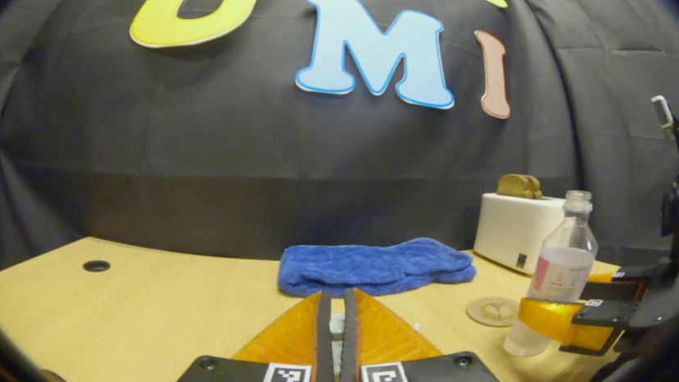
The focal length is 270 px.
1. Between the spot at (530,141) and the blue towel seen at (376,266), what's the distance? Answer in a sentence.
Taking depth into account, the spot at (530,141) and the blue towel seen at (376,266) are 68.0 centimetres apart.
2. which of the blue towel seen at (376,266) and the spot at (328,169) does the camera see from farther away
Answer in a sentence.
Of the blue towel seen at (376,266) and the spot at (328,169), the camera is farther from the spot at (328,169).
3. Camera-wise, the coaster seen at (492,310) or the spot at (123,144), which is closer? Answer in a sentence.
Between the coaster seen at (492,310) and the spot at (123,144), the one more in the foreground is the coaster seen at (492,310).
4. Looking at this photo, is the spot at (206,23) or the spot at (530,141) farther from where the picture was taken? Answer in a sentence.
As for the spot at (206,23) and the spot at (530,141), the farther away is the spot at (530,141).
